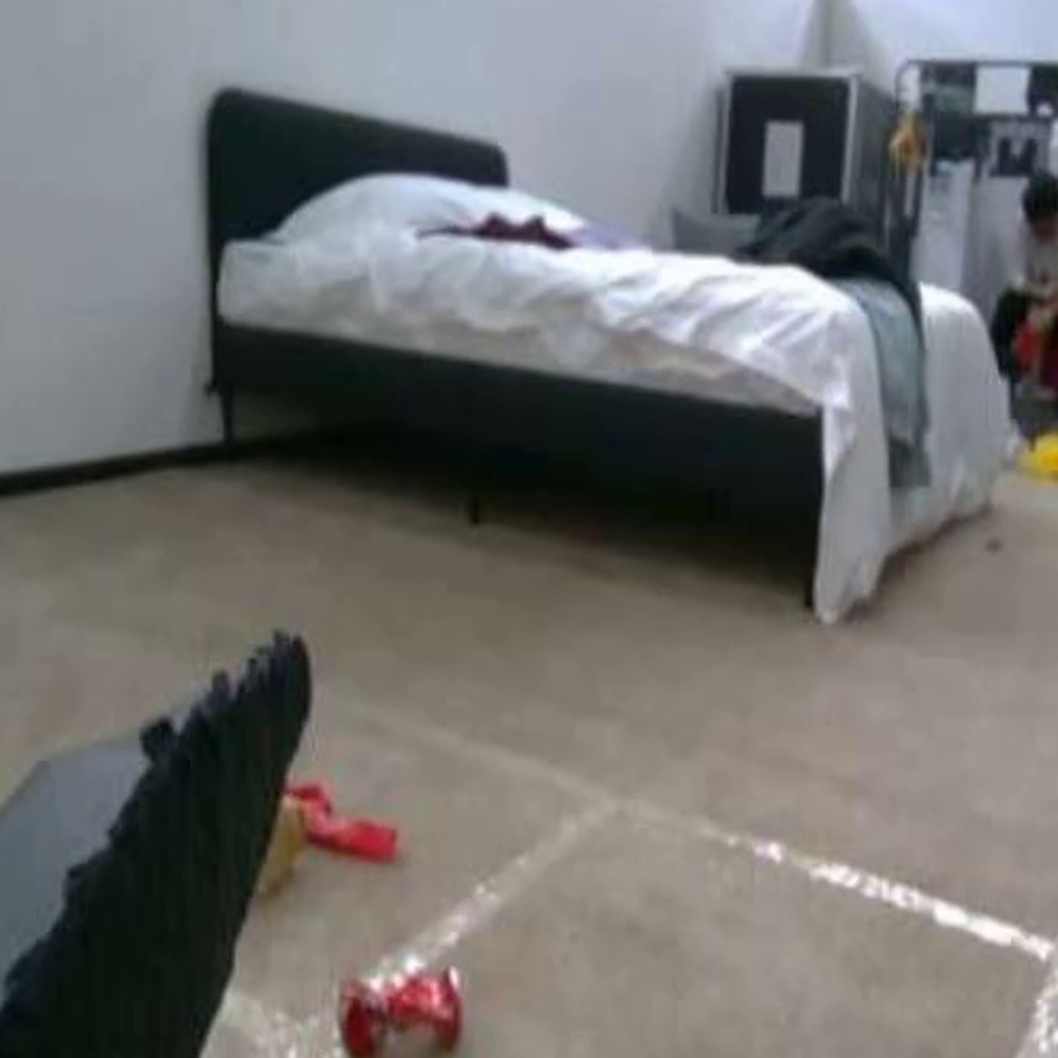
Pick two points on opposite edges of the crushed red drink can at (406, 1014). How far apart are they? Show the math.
Physical size ≈ 11.6 cm
Endpoints: (338, 1024), (463, 1007)
Apparent size = √((463 - 338)² + (1024 - 1007)²) = 126 px
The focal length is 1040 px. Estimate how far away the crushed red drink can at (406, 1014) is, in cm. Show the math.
Distance from the camera = focal length × physical size / apparent size = 1040 × 11.6 / 126 = 95.7 cm
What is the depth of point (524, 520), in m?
2.914
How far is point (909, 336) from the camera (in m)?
2.503
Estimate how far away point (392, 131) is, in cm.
364.7
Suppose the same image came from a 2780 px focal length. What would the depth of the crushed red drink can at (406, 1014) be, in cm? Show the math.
Distance from the camera = focal length × physical size / apparent size = 2780 × 11.6 / 126 = 255.9 cm
